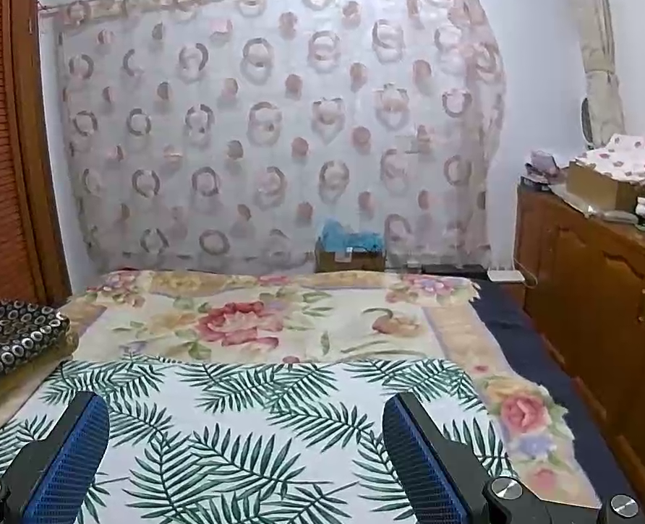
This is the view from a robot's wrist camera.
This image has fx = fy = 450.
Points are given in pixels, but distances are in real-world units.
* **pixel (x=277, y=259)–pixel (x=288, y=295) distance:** 3 feet
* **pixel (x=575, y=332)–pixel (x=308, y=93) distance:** 5 feet
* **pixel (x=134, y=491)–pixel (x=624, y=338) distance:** 5 feet
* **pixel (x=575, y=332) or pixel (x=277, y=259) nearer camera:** pixel (x=575, y=332)
